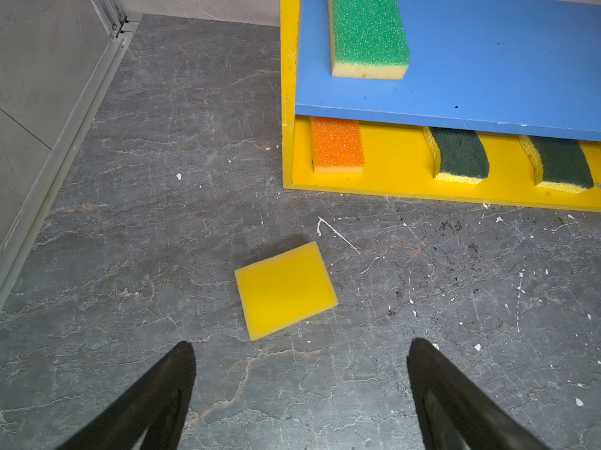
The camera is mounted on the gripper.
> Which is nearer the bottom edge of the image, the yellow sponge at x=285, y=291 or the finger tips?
The finger tips
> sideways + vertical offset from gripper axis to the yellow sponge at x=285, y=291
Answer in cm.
Left: 1.6 centimeters, then down: 10.3 centimeters
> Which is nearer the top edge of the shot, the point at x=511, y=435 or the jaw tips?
The jaw tips
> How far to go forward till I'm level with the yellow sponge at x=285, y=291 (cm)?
14.8 centimeters
